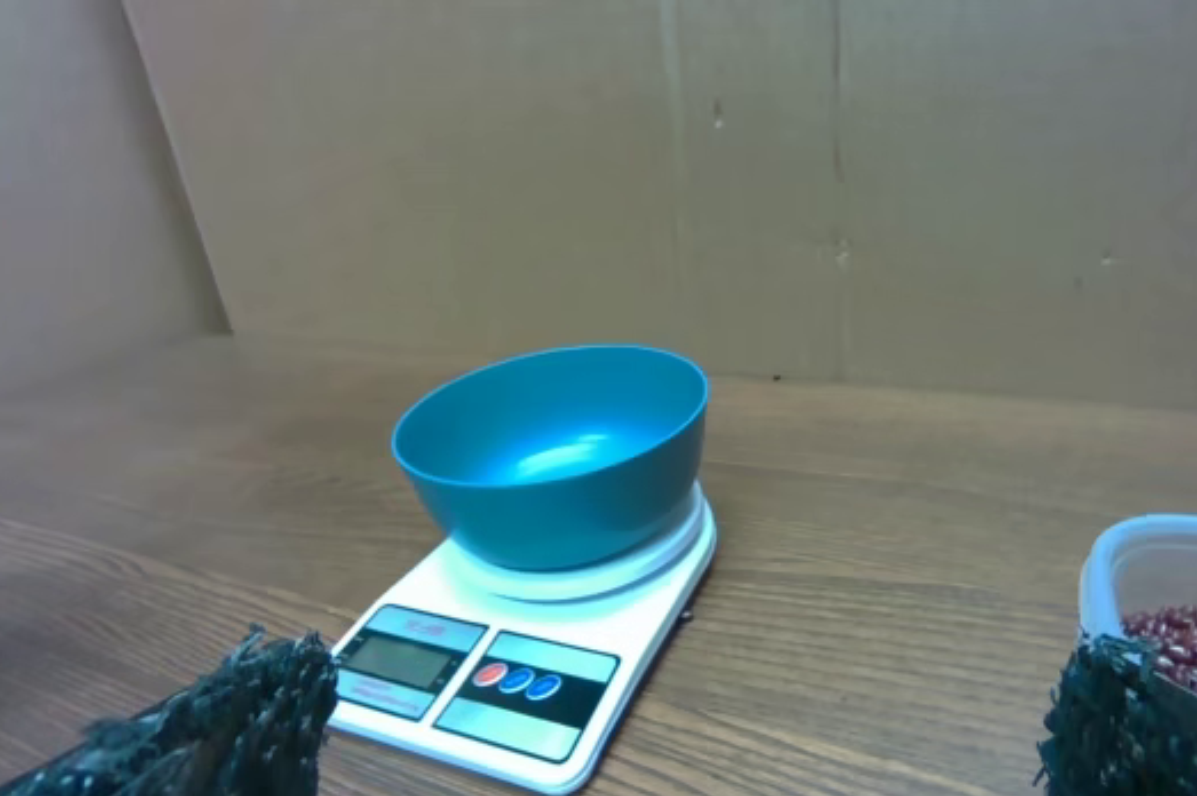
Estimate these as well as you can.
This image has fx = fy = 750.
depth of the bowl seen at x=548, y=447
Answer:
Roughly 47.2 centimeters.
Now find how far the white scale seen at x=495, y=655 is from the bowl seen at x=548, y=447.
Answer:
Straight line: 15.4 centimeters.
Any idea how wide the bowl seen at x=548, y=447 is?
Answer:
My estimate is 13.9 centimeters.
